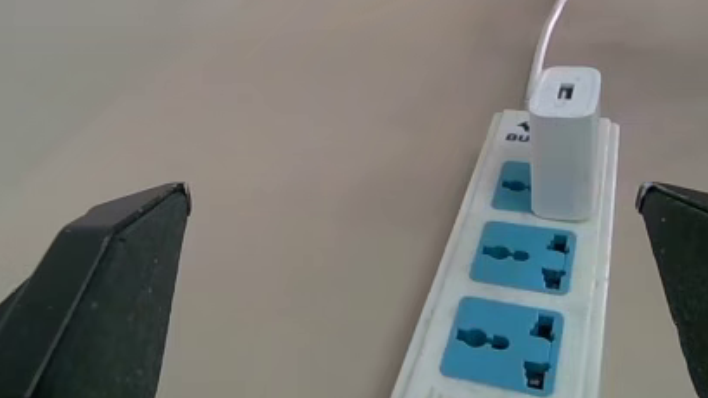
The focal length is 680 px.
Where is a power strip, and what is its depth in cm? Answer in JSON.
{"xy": [495, 391], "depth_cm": 20.0}
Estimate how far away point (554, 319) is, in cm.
21.9
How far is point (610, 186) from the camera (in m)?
0.279
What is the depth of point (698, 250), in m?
0.087
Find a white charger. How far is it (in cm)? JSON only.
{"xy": [565, 102], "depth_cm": 24.1}
